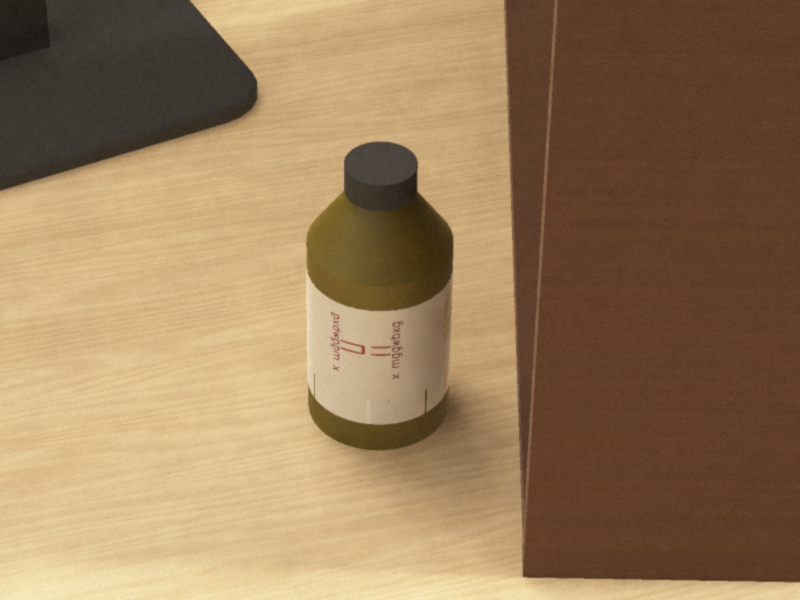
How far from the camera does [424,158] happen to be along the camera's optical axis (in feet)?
4.227

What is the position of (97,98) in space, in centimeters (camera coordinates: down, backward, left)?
(-10.0, -130.6, 15.0)

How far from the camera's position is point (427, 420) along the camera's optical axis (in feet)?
3.695

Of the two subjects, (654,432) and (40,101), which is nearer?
(654,432)

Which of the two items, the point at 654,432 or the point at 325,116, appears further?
the point at 325,116

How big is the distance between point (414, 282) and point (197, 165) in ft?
0.791

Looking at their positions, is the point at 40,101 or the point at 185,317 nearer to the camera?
the point at 185,317

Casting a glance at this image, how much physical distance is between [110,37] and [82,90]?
4.8 cm

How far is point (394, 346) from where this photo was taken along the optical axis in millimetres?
1090

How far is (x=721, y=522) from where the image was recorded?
104.8 centimetres

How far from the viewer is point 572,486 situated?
40.79 inches

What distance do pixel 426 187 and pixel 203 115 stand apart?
118mm

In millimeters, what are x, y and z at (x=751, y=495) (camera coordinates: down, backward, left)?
(77, -1038, -138)

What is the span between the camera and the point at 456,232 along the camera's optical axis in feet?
4.079

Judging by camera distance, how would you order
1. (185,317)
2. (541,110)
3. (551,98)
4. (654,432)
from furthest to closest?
(541,110), (185,317), (654,432), (551,98)

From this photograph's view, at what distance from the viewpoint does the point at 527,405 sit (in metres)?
1.126

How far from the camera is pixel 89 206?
125.5 cm

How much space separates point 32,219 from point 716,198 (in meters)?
0.416

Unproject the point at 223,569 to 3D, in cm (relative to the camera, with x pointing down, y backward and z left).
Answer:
(10.9, -107.0, 7.2)

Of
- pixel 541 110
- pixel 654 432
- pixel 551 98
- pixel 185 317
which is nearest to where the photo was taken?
pixel 551 98

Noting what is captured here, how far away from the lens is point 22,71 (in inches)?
52.12

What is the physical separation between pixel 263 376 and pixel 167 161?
0.167 metres

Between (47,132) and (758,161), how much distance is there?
460 millimetres
